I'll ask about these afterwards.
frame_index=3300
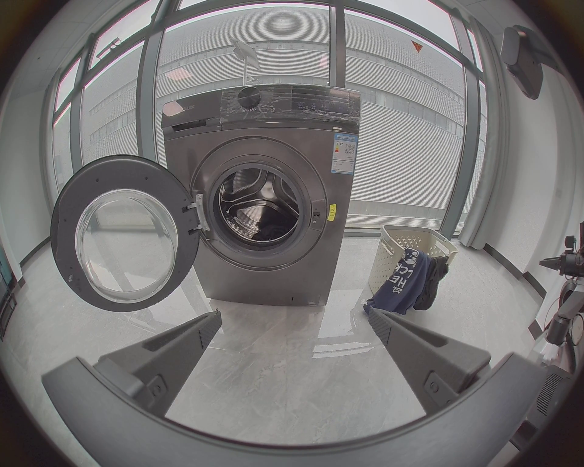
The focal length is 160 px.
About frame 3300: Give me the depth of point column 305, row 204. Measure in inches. 18.8 in
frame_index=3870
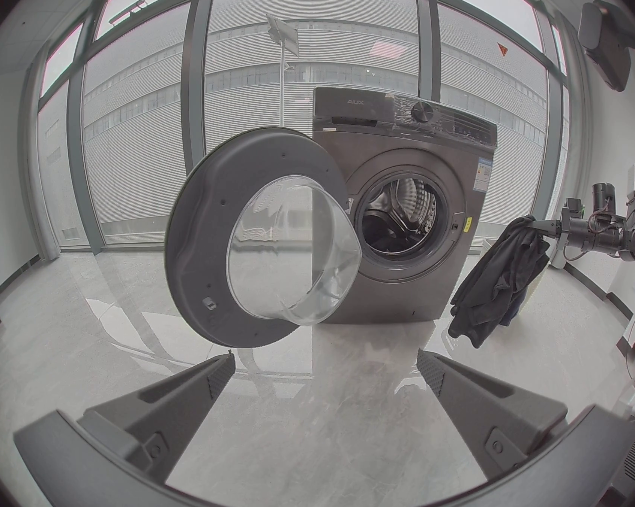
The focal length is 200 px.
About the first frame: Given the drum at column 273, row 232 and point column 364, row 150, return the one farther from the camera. point column 364, row 150
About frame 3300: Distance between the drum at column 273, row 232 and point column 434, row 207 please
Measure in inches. 68.3 in
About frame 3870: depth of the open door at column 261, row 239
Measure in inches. 12.1 in
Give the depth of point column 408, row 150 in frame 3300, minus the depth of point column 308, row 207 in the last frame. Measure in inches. 27.2 in
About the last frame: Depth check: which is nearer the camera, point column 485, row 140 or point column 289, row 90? point column 485, row 140
